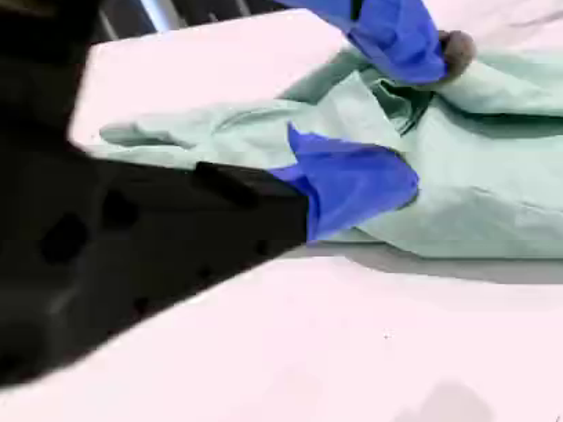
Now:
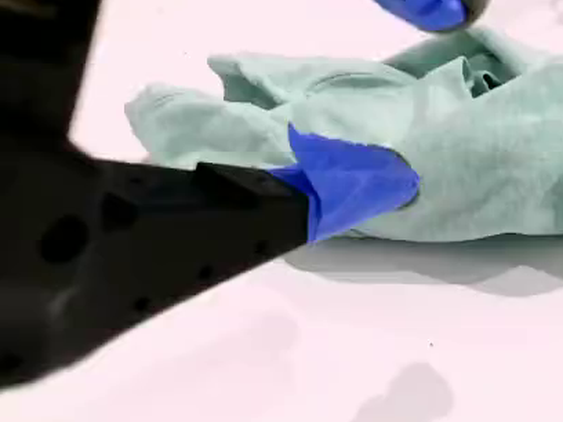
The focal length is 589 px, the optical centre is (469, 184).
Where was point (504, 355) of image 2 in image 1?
[453, 328]
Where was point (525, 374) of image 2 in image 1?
[475, 339]
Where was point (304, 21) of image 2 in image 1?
[212, 86]
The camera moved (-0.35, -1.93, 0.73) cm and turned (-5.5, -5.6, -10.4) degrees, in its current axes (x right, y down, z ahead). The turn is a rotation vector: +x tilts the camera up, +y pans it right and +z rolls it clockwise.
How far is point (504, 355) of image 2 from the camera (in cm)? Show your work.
Match in image 1: (453, 328)
Lens distortion: too large to triangulate
Depth: about 13.7 cm
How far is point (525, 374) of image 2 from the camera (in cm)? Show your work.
Match in image 1: (475, 339)
Lens distortion: too large to triangulate
Depth: about 13.2 cm
